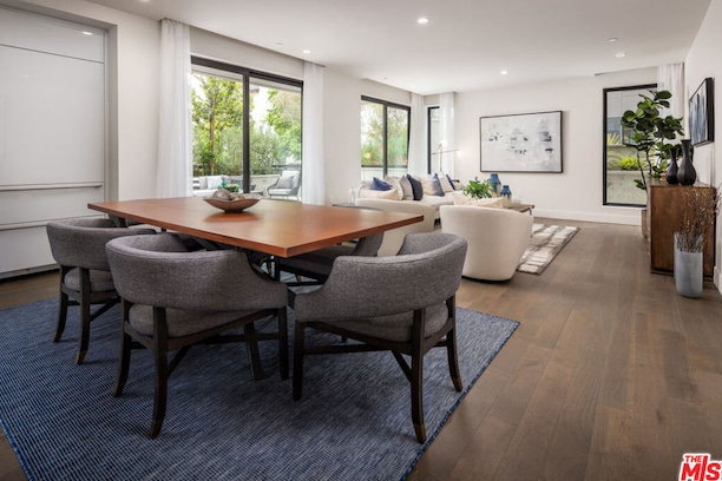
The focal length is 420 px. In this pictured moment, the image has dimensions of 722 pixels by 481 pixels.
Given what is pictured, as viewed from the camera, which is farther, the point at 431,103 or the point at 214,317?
the point at 431,103

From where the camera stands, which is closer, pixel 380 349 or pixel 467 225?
pixel 380 349

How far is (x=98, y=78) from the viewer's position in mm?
4129

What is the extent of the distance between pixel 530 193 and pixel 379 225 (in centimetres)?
717

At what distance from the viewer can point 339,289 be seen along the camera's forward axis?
1462 mm

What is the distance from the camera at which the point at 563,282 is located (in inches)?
146

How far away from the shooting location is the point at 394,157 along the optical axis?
28.3 feet

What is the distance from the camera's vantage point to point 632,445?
152 centimetres

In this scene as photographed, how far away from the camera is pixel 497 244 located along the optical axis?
353 cm

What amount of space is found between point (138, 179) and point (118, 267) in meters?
3.30

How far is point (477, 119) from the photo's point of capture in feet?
28.5

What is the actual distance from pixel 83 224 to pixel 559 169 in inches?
302

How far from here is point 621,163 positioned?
6905 mm

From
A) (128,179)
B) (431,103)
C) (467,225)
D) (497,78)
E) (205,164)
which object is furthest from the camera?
(431,103)

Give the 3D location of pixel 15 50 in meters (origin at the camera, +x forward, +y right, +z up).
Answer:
(3.58, -2.97, 1.64)

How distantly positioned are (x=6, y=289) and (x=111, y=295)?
220 centimetres

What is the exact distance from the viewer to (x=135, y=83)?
4252 millimetres

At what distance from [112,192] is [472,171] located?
680cm

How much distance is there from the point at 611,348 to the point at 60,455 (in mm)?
2619

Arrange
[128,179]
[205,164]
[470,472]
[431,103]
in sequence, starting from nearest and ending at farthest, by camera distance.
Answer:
[470,472] < [128,179] < [205,164] < [431,103]

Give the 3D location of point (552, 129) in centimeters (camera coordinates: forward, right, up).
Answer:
(778, 357, 207)

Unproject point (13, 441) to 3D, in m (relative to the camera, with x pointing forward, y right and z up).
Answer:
(1.54, -1.29, -0.75)

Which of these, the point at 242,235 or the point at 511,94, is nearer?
the point at 242,235
